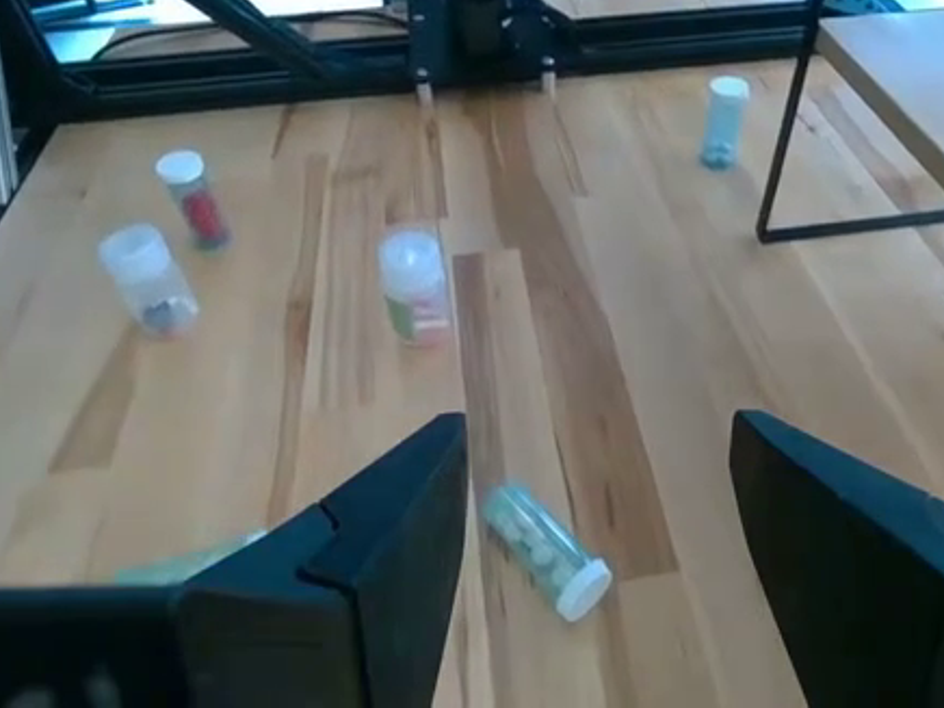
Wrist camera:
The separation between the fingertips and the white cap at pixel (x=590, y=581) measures 20.0 centimeters.
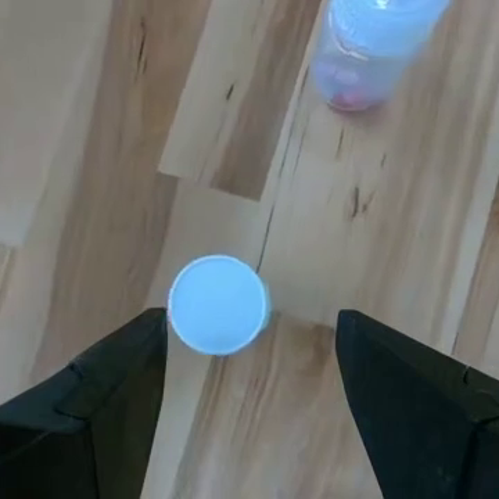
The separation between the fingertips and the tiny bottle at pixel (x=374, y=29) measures 9.3 centimeters.
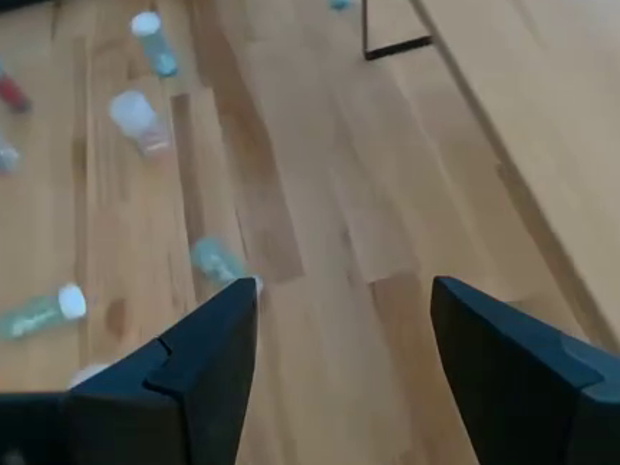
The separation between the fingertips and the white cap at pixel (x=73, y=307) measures 31.6 centimeters.
